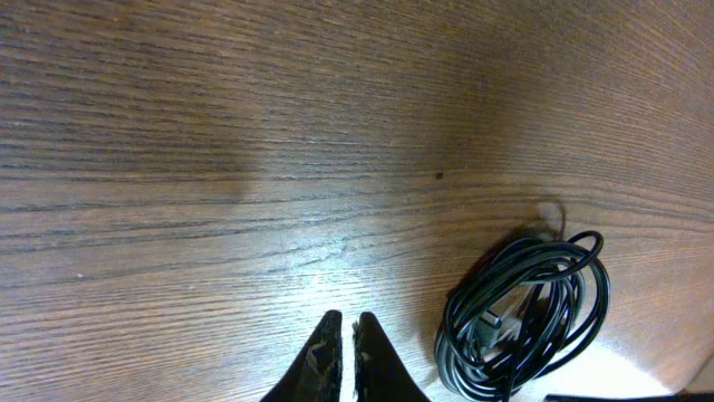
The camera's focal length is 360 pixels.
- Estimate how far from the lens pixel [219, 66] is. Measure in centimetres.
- ~8.9 centimetres
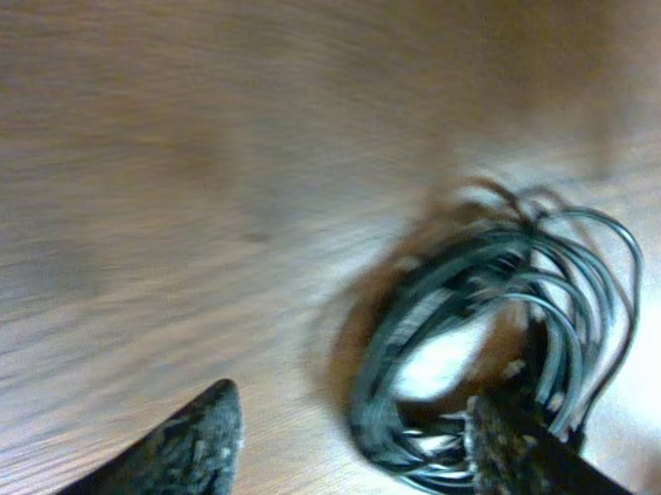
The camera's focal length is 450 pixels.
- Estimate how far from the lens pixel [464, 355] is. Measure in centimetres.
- ~17.6 centimetres
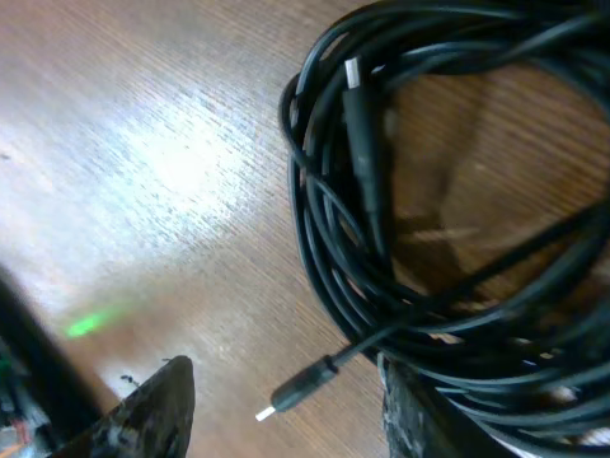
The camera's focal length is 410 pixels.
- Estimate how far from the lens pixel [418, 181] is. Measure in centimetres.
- ~12.0 centimetres
